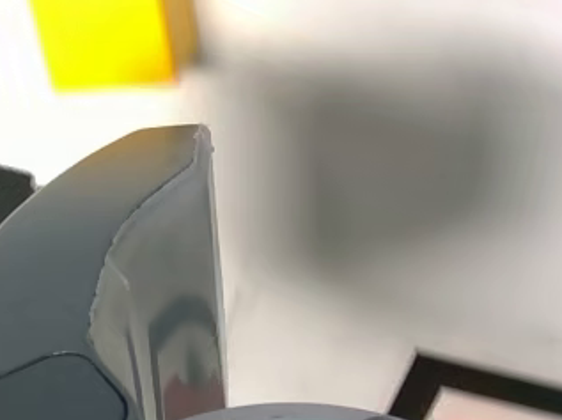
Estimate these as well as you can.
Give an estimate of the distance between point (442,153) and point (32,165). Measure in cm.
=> approx. 15.7 cm
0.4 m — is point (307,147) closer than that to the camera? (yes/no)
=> yes
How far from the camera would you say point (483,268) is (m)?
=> approx. 0.280 m
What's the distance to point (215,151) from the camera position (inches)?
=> approx. 10.2 in
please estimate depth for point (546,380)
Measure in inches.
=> approx. 12.1 in
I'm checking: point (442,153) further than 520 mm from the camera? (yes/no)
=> no
